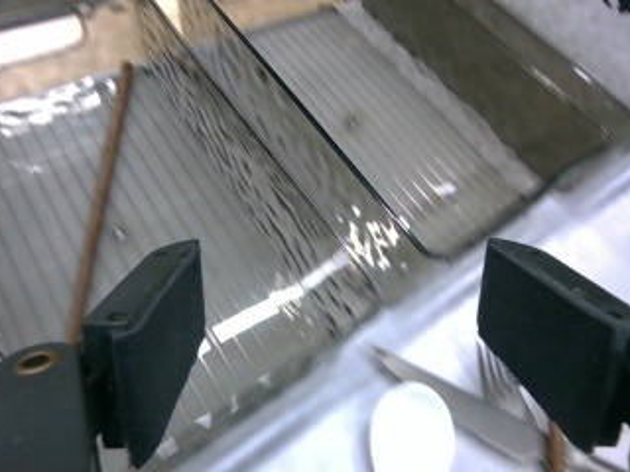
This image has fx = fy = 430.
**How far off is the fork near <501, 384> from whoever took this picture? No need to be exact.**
approx. 0.24 m

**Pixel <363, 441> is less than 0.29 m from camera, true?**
yes

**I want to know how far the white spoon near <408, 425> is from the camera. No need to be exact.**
approx. 0.22 m

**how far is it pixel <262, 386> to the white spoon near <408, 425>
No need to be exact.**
approx. 0.08 m

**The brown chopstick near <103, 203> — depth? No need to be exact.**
approx. 0.26 m

